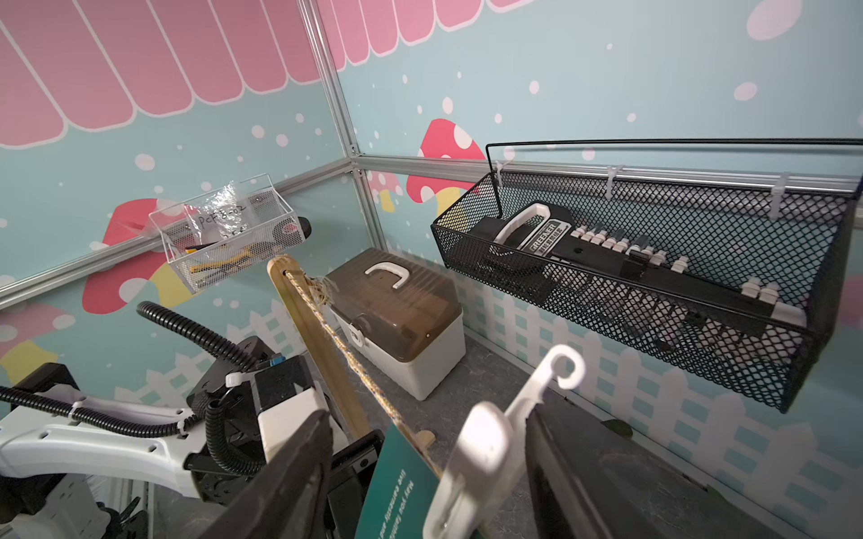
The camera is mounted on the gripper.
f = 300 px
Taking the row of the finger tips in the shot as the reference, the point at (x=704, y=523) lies below it.
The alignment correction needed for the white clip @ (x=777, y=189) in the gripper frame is 30.2 centimetres right and 2.2 centimetres up.
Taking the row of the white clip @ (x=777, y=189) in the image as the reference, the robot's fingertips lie below it.
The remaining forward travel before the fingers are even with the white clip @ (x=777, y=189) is 20.2 centimetres.
